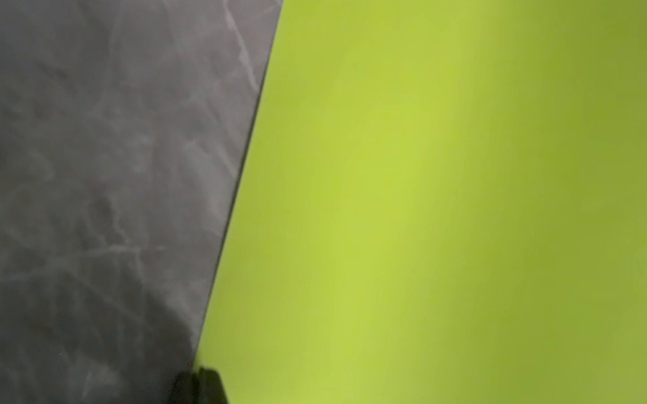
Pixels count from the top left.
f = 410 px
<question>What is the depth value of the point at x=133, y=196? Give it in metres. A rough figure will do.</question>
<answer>0.08 meters</answer>
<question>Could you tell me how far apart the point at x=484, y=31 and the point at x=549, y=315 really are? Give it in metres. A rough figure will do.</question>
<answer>0.08 meters</answer>
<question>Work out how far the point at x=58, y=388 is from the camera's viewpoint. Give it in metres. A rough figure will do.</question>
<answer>0.07 meters</answer>
